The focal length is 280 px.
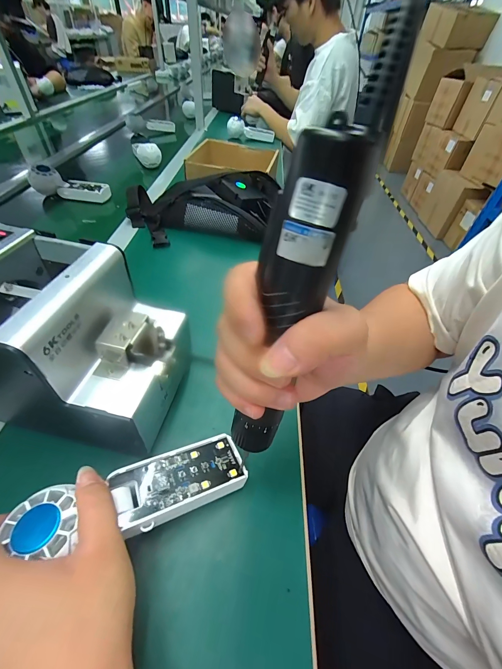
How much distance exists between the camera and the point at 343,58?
3.173ft

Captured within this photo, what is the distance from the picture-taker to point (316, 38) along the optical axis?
41.16 inches

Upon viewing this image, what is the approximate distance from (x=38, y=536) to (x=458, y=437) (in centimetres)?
33.6

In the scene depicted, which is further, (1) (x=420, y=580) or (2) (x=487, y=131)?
(2) (x=487, y=131)

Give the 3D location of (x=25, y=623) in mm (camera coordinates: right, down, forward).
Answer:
(-112, 144, 141)

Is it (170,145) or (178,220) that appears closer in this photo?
(178,220)

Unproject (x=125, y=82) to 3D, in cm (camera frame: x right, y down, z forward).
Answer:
(-82.9, -167.0, 187.8)

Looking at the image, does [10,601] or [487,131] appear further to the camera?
[487,131]

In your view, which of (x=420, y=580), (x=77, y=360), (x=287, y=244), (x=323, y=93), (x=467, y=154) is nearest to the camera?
(x=287, y=244)

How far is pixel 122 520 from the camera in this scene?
0.663 feet

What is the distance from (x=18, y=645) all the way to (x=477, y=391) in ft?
1.11

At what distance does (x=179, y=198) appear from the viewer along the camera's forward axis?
0.55 meters

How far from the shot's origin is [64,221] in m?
0.68

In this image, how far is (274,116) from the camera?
1.08 m

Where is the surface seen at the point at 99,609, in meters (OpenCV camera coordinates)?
(-0.081, 0.147, 0.152)

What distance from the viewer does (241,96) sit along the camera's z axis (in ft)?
4.19

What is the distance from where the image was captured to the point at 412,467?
30.1 cm

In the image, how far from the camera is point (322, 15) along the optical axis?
985 millimetres

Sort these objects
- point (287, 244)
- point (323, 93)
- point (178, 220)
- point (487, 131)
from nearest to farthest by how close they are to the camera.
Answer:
point (287, 244)
point (178, 220)
point (323, 93)
point (487, 131)

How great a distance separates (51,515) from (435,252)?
7.338ft

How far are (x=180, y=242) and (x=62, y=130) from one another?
1.47 meters
